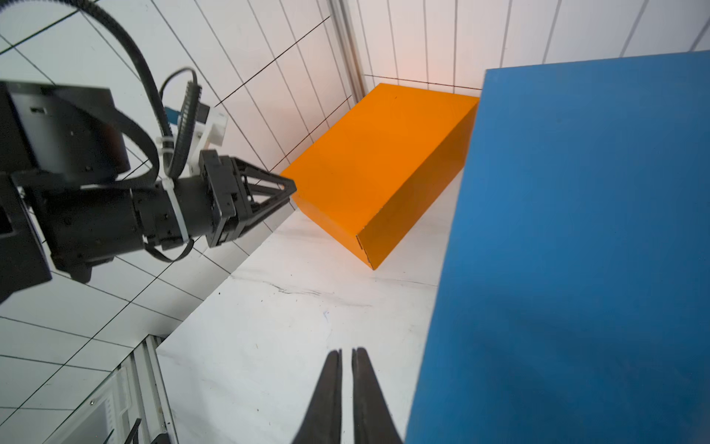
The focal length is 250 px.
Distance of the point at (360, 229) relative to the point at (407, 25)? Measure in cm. 37.4 cm or so.
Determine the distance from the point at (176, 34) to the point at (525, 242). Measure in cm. Best guess: 53.8 cm.
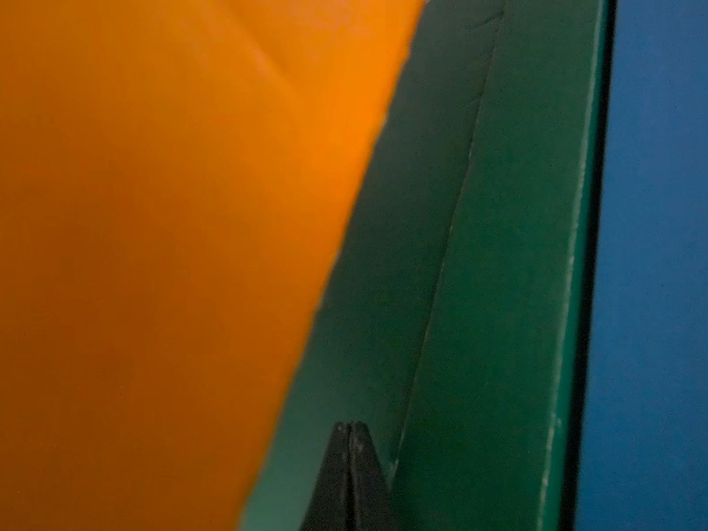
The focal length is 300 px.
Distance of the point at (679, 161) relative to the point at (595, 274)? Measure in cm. 4.5 cm or so.
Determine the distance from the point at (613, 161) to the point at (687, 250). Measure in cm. Best guess: 2.9 cm.
